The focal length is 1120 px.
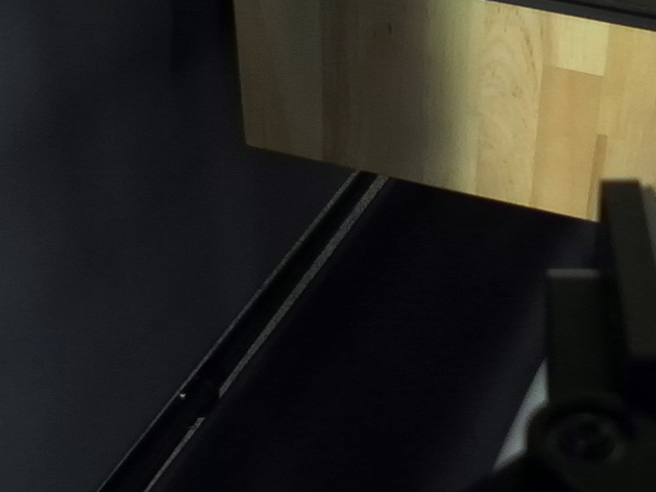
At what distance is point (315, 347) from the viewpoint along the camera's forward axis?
3.186 ft

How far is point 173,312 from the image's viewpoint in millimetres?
854

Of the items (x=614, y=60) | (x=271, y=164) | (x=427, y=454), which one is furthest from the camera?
(x=271, y=164)

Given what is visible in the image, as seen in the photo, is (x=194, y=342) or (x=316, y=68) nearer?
(x=316, y=68)

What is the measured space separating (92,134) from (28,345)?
0.131 meters

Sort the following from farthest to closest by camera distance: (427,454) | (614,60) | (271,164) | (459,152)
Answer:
(271,164) → (427,454) → (459,152) → (614,60)

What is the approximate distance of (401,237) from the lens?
3.529 feet

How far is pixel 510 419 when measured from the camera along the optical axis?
89.3 cm

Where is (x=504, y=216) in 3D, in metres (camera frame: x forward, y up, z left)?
(1.090, 0.030, -0.176)

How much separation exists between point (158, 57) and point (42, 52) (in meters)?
0.120

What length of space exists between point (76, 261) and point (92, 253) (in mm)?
15

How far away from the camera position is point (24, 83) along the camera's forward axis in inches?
25.19

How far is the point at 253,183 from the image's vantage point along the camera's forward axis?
0.930 metres

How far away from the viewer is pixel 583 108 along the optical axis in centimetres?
60.7

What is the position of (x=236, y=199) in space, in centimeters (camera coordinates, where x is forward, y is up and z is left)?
(90.7, 3.7, 7.0)

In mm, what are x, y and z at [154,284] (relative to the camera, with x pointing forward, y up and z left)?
(820, -27, 119)

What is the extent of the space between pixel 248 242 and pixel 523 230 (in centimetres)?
28.5

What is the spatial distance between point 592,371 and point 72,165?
0.614 metres

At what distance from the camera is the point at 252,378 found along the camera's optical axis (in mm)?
948

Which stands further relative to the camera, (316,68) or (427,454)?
(427,454)

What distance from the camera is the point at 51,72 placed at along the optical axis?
0.659 m

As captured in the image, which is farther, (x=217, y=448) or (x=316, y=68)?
(x=217, y=448)

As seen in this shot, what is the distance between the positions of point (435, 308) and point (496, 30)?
1.411ft
